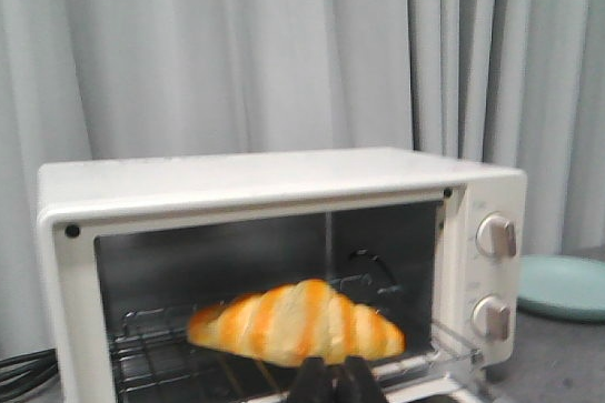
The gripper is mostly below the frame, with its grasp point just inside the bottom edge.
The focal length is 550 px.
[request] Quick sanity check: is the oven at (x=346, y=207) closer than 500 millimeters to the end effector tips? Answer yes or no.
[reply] Yes
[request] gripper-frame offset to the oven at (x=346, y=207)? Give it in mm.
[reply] 13 to the right / 39 down / 267 forward
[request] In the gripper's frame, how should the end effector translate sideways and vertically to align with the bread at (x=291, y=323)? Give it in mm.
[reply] 25 to the left / 114 down
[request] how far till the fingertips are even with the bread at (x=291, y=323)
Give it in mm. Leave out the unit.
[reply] 237
